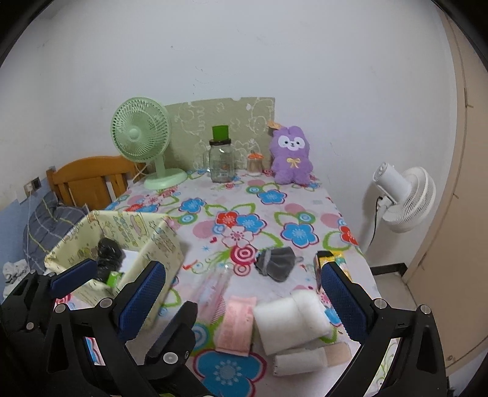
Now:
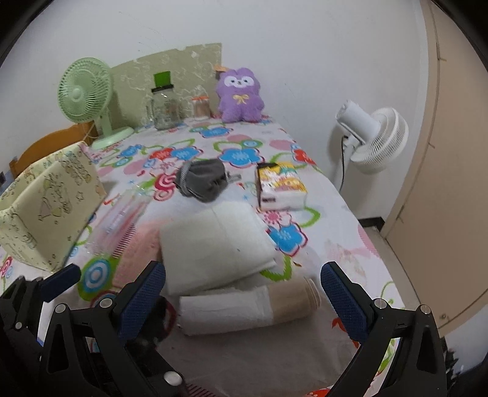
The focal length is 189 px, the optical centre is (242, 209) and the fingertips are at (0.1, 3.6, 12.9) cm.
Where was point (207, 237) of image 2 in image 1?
[291, 319]
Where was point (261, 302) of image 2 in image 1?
[321, 357]
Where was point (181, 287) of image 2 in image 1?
[275, 350]
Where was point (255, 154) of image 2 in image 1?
[310, 231]
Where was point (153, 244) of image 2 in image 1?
[247, 318]
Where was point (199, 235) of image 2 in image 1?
[286, 317]
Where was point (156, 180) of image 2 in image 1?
[230, 251]
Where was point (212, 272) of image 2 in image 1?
[294, 341]
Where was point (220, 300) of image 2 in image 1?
[298, 356]
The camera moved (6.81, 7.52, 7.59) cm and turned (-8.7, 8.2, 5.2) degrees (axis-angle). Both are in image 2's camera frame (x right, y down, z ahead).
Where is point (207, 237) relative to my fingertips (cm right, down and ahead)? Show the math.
Same point in image 1: (291, 319)
Lens distortion: too large to triangulate
Depth by eye: about 14.5 cm
Right of the camera = (x - centre x) * depth / focal length = (207 - 242) * 14.5 / 189 = -2.7 cm
Down from the camera = (y - centre y) * depth / focal length = (237 - 209) * 14.5 / 189 = 2.1 cm
From the fingertips = (right, down, depth) - fingertips = (-2.7, 2.1, 14.5) - (0.1, 3.6, 12.9) = (-2.8, -1.5, 1.6) cm
If I closed now, would that point be between the fingertips? no
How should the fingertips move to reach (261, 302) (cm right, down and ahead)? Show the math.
Same point in image 1: (321, 357)
Lens distortion: too large to triangulate
Depth by eye: about 11.1 cm
Right of the camera: about 1.2 cm
Down from the camera: about 6.0 cm
From the fingertips = (right, down, depth) - fingertips = (1.2, 6.0, 11.1) - (0.1, 3.6, 12.9) = (1.1, 2.4, -1.8) cm
If I closed now, would that point be between the fingertips? no
